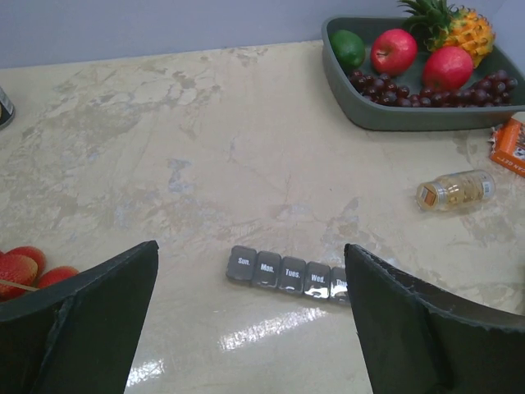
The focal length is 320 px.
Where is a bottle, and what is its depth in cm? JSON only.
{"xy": [460, 189], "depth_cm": 41.7}
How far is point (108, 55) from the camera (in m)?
0.527
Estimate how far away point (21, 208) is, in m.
0.370
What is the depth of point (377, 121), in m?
0.492
